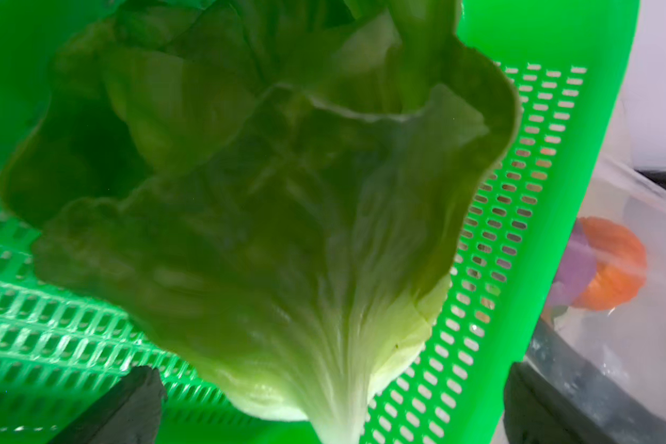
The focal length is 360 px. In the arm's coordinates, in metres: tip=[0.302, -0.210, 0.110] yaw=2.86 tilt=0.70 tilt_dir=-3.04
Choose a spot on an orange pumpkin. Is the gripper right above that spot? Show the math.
Orange pumpkin: pixel (619, 280)
Going straight down, the gripper lands at: (195, 260)
Offset right in the image: about 0.292 m
Offset up in the image: about -0.062 m
Image right, in the arm's axes = (cos(yaw), sin(yaw)) = (cos(2.86), sin(2.86)) = (-0.961, 0.278)
Image up, in the arm's axes = (-sin(yaw), cos(yaw)) = (-0.278, -0.961)
Move = offset right * image right + offset up * image up = 0.292 * (-0.961, 0.278) + (-0.062) * (-0.278, -0.961) = (-0.263, 0.141) m
New position = tip + move = (0.302, -0.210) + (-0.263, 0.141) = (0.039, -0.069) m
Distance to move = sqrt((-0.263)^2 + 0.141^2) = 0.298 m
Lined up (within 0.02 m)? 0.298 >= 0.02, so no
